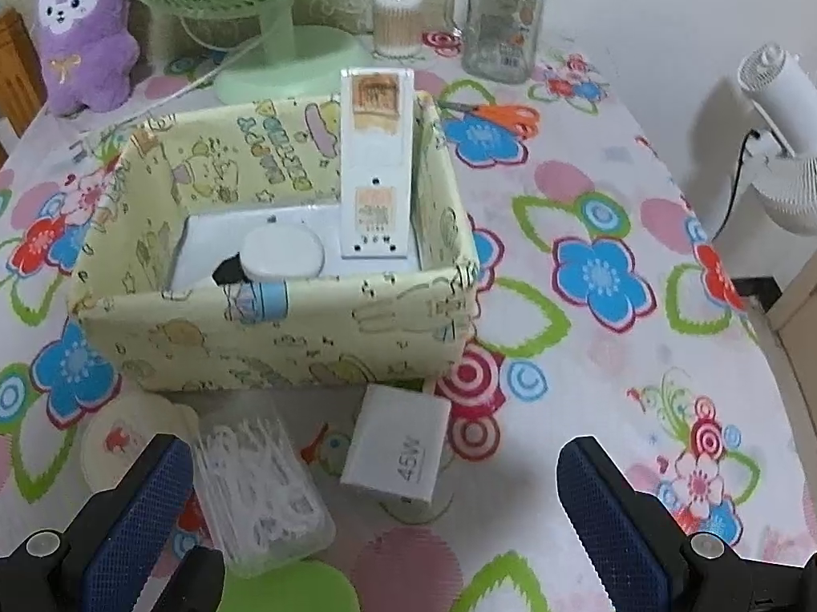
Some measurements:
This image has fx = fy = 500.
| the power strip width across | 4 cm |
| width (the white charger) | 5 cm |
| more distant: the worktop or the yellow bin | the worktop |
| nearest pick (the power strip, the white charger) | the white charger |
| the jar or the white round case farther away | the jar |
